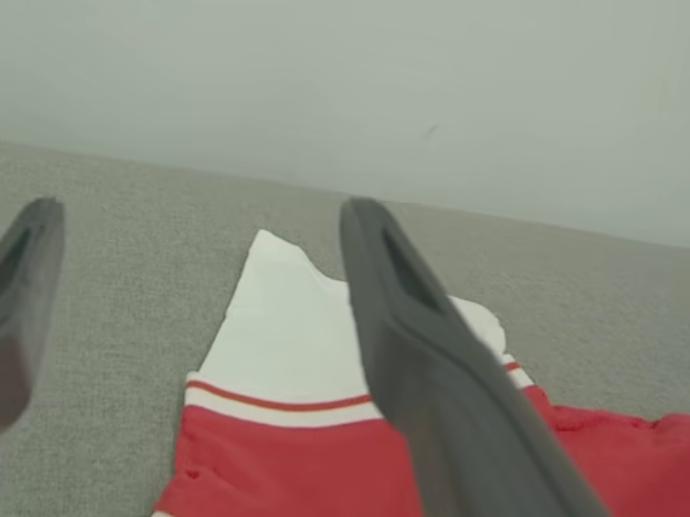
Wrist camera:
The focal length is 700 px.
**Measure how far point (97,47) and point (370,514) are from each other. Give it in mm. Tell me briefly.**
Just about 417 millimeters.

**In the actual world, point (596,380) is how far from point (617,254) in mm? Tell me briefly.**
They're about 167 millimeters apart.

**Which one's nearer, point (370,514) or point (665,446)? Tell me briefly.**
Point (370,514) is nearer.

